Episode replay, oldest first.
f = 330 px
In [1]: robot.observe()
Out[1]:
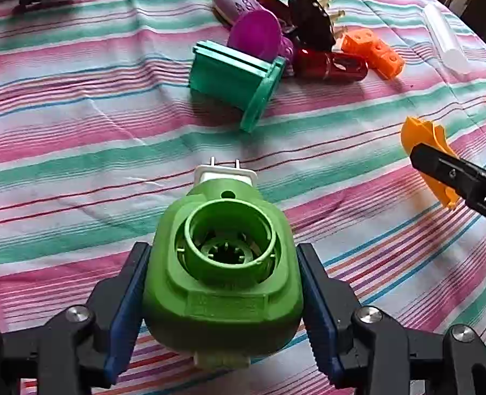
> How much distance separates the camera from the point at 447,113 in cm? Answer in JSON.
{"answer_cm": 29.9}
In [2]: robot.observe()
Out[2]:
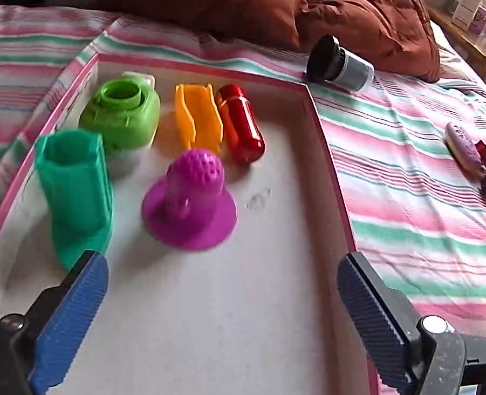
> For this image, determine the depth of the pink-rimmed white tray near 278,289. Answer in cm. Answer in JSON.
{"answer_cm": 18.3}
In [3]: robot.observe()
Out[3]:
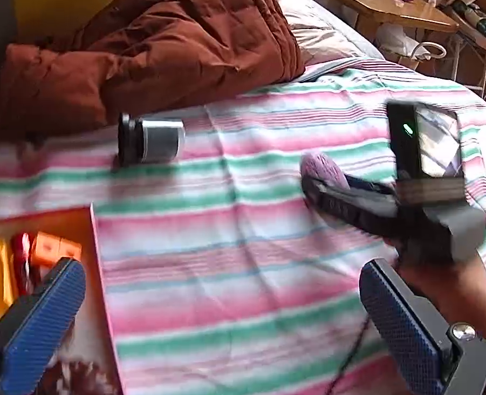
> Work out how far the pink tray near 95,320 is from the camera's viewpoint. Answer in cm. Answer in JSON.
{"answer_cm": 22.6}
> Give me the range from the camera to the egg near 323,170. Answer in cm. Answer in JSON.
{"answer_cm": 34.2}
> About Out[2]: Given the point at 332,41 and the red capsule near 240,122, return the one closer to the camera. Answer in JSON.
{"answer": "red capsule near 240,122"}
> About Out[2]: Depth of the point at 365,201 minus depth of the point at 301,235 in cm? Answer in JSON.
{"answer_cm": 4.2}
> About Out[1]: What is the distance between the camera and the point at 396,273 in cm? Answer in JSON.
{"answer_cm": 18.9}
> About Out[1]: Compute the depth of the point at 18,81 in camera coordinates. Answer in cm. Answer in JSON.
{"answer_cm": 18.7}
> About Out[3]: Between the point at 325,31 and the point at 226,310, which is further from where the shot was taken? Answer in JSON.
{"answer": "point at 325,31"}
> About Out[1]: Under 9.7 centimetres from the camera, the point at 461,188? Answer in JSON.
{"answer": false}
